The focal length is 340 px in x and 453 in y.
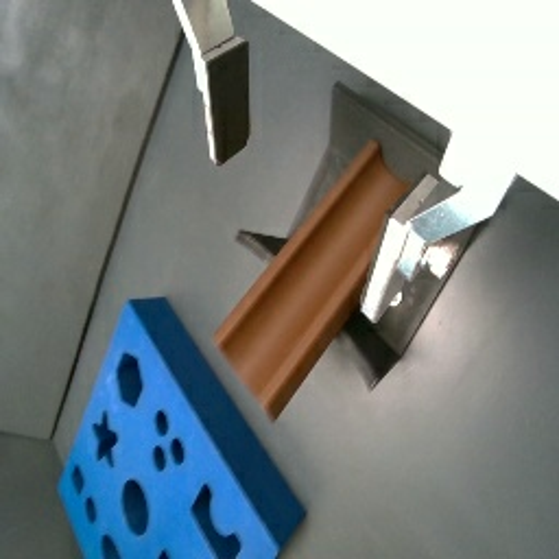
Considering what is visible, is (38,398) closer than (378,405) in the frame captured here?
No

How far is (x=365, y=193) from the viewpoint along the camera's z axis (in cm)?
24.0

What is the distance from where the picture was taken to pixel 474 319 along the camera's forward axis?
0.768 ft

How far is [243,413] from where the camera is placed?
33.6 cm

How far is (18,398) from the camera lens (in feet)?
1.588

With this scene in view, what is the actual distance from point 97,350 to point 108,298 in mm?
60

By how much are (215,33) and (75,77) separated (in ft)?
1.056

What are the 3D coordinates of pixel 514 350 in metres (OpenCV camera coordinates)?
(0.159, 0.034, 0.223)

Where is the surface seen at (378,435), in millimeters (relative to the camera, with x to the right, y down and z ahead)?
(84, 91, 269)

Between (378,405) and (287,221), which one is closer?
(378,405)

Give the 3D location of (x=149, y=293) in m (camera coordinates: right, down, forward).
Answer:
(-0.147, 0.010, 0.406)

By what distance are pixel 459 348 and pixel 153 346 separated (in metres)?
0.263

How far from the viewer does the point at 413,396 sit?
10.04 inches

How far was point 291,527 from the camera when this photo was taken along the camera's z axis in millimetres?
280

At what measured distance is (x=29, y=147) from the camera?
0.378m

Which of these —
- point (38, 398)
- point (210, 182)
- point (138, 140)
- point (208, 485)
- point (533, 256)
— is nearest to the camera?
point (533, 256)

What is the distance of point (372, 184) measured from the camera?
0.242 meters

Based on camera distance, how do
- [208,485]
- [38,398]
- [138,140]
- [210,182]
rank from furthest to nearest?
[38,398] → [138,140] → [210,182] → [208,485]

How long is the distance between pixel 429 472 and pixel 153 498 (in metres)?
0.250

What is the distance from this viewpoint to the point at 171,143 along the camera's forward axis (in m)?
0.385

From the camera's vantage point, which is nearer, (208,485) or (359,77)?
(359,77)

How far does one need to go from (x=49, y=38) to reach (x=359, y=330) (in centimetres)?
37.4
